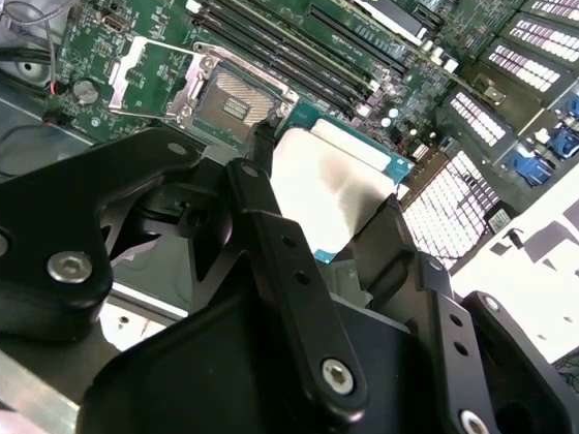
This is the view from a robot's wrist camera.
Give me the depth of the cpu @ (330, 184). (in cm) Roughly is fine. 14 cm
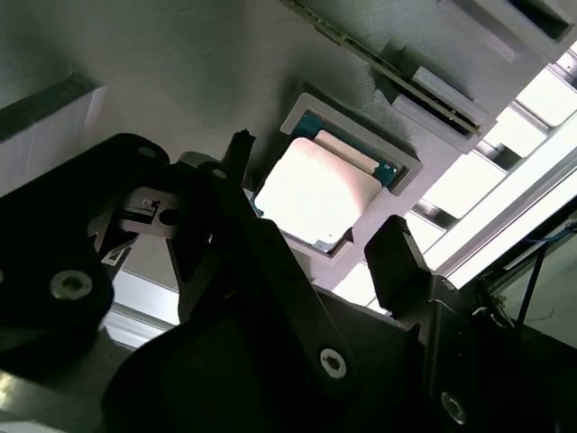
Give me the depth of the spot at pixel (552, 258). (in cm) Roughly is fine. 107 cm
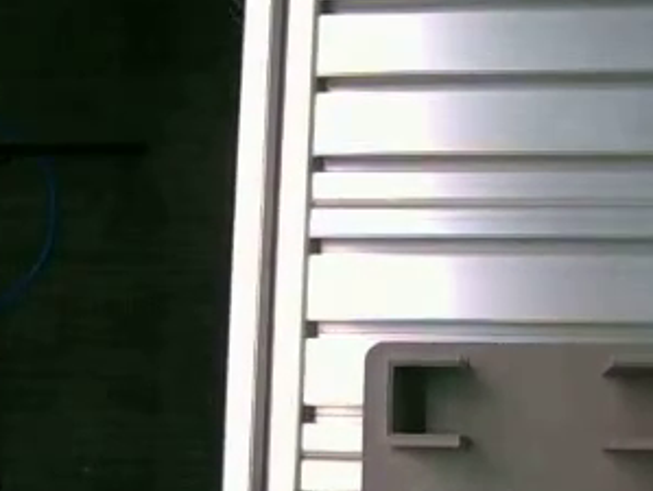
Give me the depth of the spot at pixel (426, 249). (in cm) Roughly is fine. 41 cm
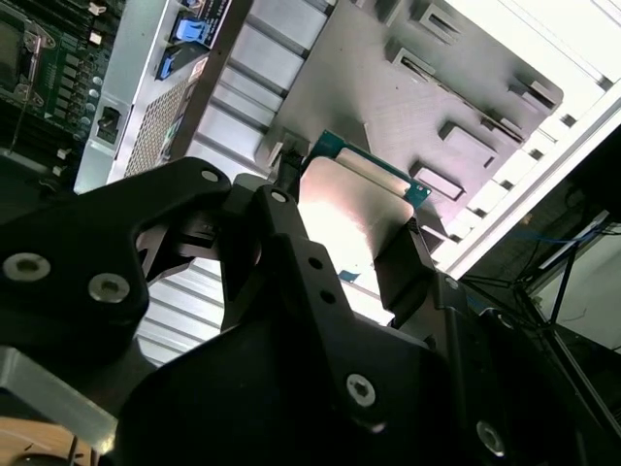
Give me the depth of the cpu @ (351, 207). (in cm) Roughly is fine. 15 cm
